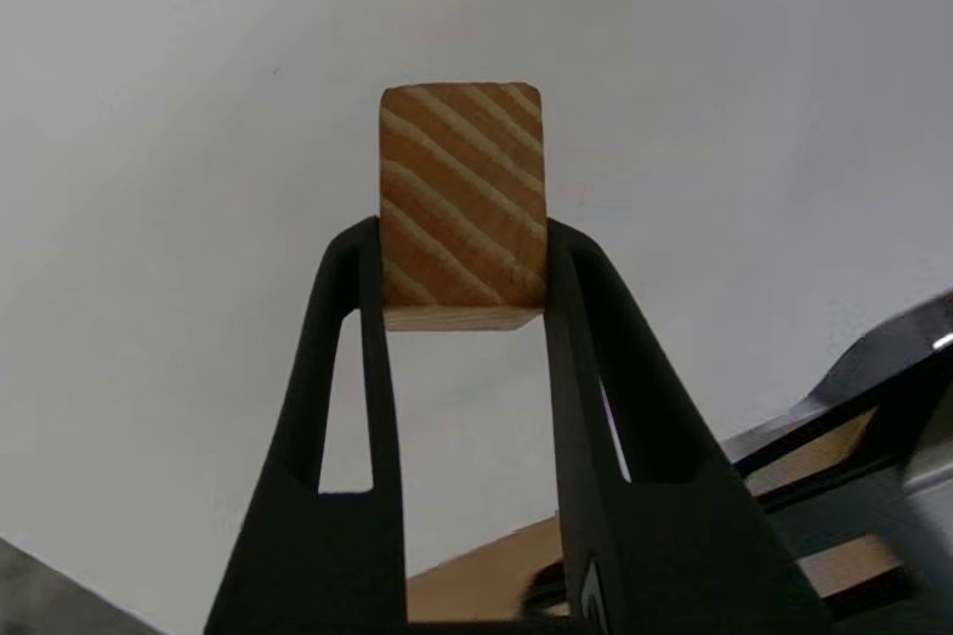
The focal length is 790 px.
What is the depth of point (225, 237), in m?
0.311
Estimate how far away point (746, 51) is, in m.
0.245
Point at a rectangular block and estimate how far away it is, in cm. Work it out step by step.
Location: (461, 131)
Edges: (380, 206), (545, 206)
Apparent size = 545 − 380 = 165 px
True size ≈ 2.5 cm
Distance from the camera = focal length × true size / apparent size = 790 × 2.5 / 165 = 12.0 cm
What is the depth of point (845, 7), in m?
0.234
